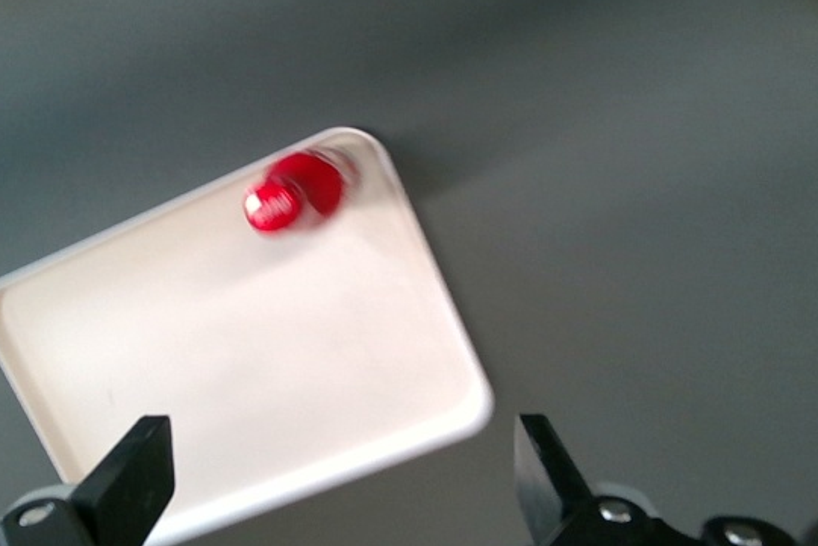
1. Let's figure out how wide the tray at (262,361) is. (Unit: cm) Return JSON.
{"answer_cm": 38.5}
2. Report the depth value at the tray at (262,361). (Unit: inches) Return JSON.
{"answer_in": 19.4}
